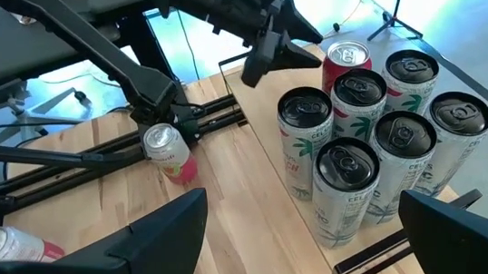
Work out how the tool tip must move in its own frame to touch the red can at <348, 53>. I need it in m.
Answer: right by 0.075, up by 0.037, forward by 0.309
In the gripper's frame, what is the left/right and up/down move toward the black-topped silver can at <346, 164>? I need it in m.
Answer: right by 0.043, down by 0.044
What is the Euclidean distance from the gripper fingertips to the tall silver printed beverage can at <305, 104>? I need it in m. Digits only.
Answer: 0.197
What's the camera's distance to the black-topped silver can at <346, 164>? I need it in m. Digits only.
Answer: 0.249
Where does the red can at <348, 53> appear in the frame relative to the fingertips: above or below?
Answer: above
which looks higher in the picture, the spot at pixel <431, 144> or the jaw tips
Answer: the spot at pixel <431, 144>
